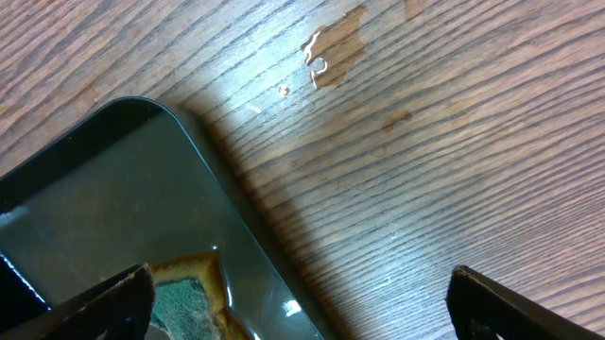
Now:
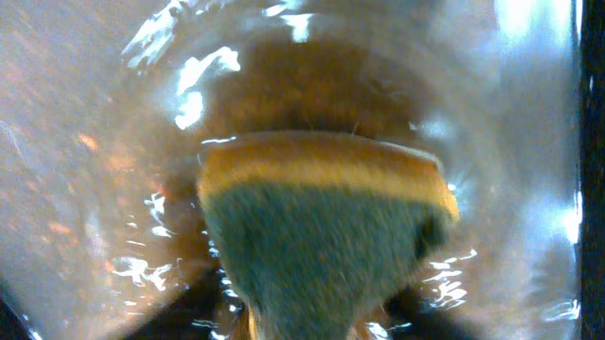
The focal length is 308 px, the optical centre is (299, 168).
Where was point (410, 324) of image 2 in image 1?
on the gripper
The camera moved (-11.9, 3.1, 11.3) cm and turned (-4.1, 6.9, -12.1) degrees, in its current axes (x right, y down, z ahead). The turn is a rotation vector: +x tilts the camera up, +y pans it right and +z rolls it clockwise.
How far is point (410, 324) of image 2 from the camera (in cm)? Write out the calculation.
In image 1: it moves with the camera, so can't triangulate
Depth ≈ 6.5 cm
